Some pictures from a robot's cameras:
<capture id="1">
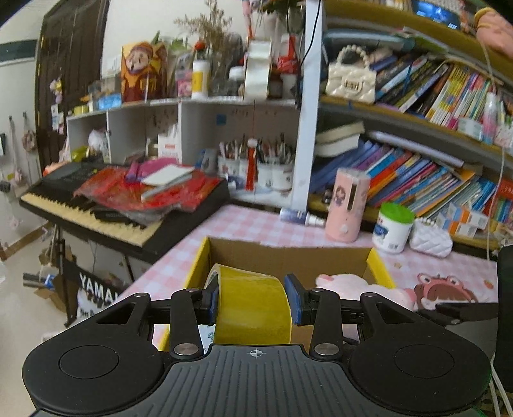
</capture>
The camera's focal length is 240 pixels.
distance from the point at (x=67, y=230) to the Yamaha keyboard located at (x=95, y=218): 16.5 cm.
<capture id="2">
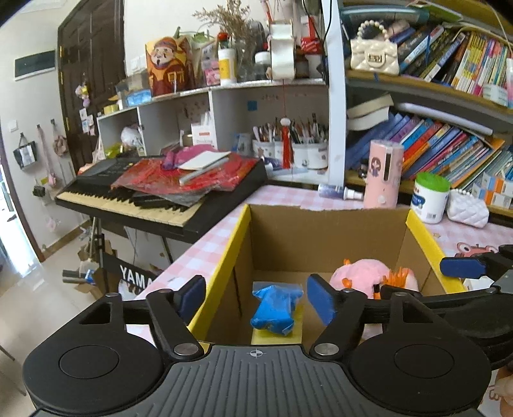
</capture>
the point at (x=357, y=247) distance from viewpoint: 33.0 cm.
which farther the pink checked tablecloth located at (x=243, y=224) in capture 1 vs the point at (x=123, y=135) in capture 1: The point at (x=123, y=135) in capture 1.
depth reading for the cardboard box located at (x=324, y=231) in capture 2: 32.6 cm.
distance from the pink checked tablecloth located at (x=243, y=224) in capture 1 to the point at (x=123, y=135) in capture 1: 74.5 cm.
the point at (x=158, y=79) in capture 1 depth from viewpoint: 69.6 cm.
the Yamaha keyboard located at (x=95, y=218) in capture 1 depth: 52.0 cm.
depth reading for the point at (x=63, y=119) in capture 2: 158.7 cm.
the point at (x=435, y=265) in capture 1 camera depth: 47.0 cm.
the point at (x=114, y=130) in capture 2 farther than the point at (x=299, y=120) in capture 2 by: 24.3 cm.
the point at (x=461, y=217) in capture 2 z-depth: 43.1 cm.
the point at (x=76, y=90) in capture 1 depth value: 107.3 cm.
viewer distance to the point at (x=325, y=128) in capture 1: 63.8 cm.
